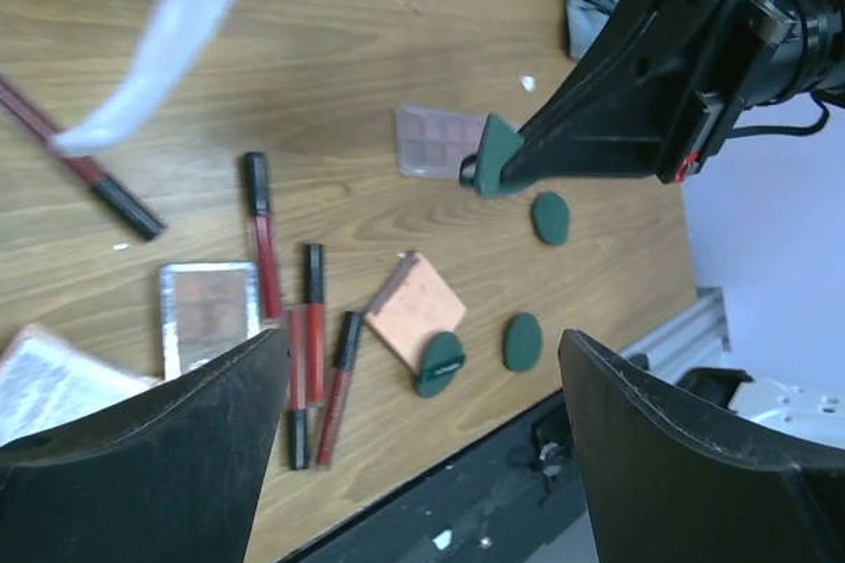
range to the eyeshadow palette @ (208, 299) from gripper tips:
8.1 inches
